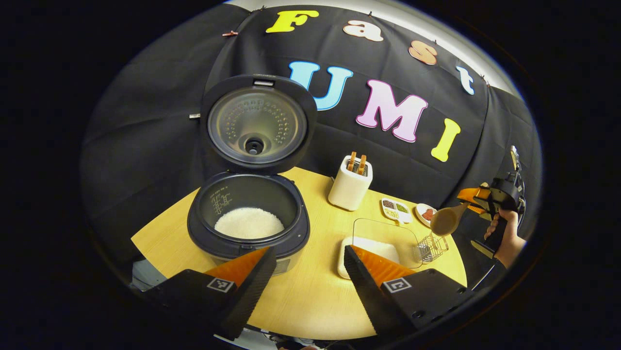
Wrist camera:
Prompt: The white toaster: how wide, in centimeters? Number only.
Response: 12.4

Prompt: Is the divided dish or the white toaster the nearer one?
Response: white toaster

